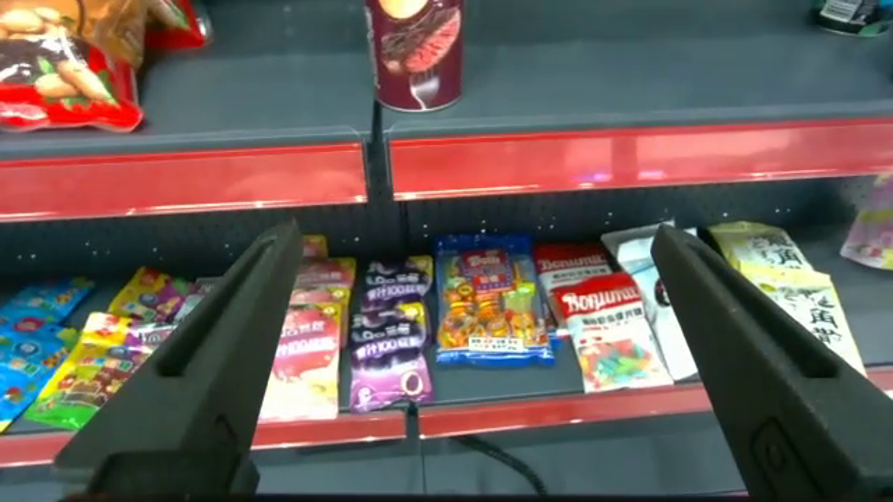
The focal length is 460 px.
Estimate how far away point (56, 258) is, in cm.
74.8
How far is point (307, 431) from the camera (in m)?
0.613
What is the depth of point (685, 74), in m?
0.359
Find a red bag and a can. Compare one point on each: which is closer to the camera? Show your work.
Red bag: at (177, 29), depth ~ 41.4 cm
Can: at (413, 25), depth ~ 28.1 cm
Comparison: 28.1 < 41.4
Answer: can
